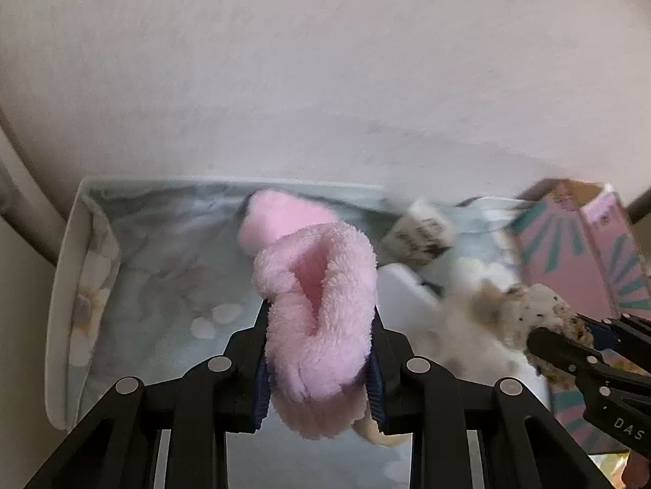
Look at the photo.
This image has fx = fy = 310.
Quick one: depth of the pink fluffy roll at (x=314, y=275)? Around 11.6 centimetres.
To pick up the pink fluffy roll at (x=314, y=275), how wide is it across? Around 3.3 centimetres.
